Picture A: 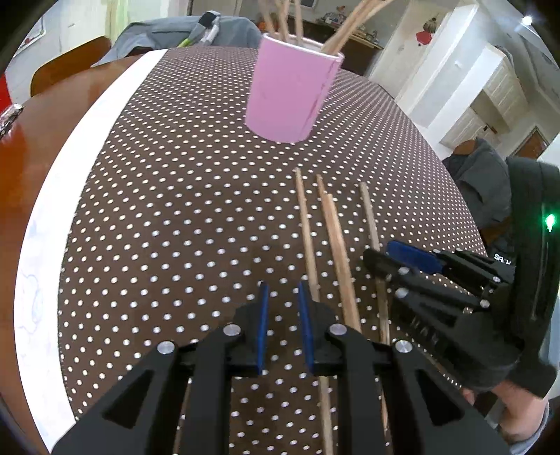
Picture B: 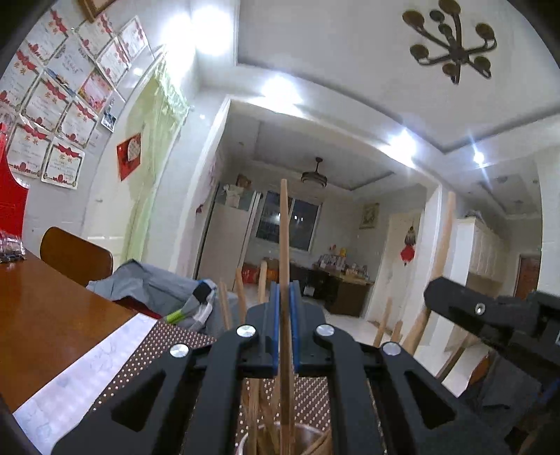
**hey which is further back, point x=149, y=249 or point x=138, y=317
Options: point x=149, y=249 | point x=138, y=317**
point x=149, y=249

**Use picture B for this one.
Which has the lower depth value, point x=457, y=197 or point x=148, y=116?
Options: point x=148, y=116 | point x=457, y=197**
point x=148, y=116

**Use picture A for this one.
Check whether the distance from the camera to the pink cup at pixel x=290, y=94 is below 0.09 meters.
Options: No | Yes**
No

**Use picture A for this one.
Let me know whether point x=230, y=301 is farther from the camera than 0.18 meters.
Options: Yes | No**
No

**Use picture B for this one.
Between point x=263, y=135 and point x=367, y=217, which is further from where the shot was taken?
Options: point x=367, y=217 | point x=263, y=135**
point x=367, y=217

